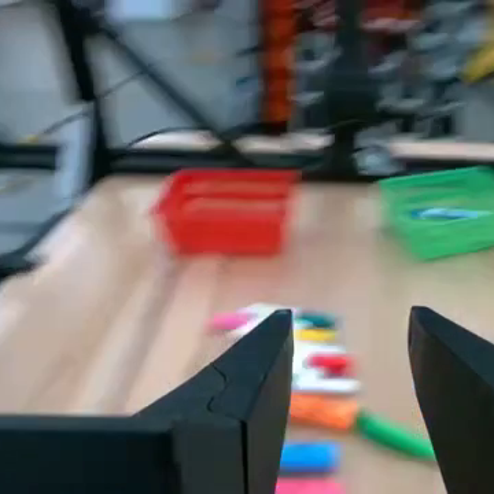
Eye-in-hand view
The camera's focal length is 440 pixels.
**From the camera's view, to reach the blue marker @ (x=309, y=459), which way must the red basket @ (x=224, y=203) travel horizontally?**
right

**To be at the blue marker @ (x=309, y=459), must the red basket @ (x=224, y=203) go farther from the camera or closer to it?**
closer

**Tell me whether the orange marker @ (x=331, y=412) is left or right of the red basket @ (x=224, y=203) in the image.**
right

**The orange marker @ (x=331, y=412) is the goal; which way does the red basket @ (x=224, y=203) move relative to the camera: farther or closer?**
closer

